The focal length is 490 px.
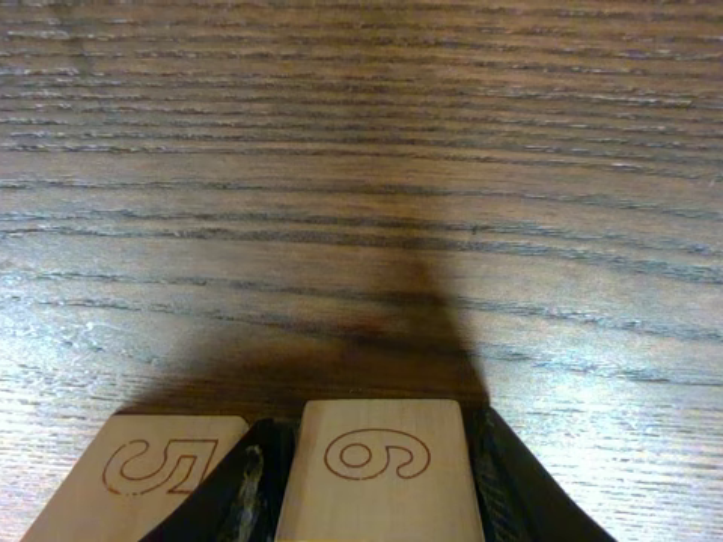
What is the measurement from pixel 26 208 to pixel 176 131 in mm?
32

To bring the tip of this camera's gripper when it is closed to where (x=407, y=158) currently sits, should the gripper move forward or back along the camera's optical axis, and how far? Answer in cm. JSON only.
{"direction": "back", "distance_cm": 1.8}

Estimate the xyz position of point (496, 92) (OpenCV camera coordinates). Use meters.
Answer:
(0.020, -0.026, 0.072)

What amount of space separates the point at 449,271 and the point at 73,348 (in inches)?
2.97

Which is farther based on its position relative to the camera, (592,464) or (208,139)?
(592,464)

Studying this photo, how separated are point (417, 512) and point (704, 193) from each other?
0.067 m

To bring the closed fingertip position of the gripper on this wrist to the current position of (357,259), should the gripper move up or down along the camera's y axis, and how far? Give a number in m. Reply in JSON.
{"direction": "up", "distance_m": 0.036}

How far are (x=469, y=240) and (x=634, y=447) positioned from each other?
59 mm

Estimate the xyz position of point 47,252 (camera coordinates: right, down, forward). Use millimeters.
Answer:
(-57, -3, 88)

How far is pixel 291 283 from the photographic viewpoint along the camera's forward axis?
0.088m

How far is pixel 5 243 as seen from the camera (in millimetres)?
88

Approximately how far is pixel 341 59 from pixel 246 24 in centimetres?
1.4

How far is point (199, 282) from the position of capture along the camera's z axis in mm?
89

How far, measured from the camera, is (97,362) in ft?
0.321

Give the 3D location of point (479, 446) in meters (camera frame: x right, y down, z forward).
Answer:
(0.022, 0.032, 0.089)

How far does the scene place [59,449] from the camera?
0.359 ft

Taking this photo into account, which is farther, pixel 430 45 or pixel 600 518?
pixel 600 518

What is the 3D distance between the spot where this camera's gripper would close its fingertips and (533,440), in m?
0.037

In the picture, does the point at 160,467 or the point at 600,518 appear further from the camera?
the point at 600,518

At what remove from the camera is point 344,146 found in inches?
3.04

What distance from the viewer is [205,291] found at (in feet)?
0.295

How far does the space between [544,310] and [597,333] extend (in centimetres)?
1.1

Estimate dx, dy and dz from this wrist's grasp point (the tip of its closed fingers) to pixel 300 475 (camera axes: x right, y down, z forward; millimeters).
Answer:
(-9, -1, -17)

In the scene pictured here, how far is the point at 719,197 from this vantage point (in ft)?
0.253

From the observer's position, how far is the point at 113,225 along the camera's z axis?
85mm
